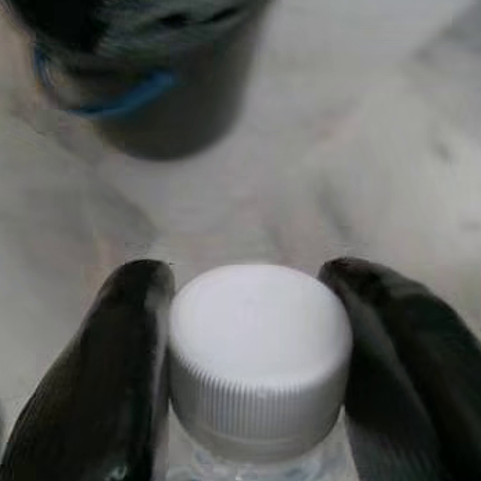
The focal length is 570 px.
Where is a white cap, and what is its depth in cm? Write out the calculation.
Location: (259, 331)
Endpoints: (260, 265), (260, 462)
Span in pixels = 462 − 265 = 197 px
Real span ≈ 3.0 cm
Depth = focal length × real span / span in pixels = 570 × 3.0 / 197 = 8.7 cm
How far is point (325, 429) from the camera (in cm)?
8.3
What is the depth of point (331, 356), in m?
0.079
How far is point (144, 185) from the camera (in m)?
0.763
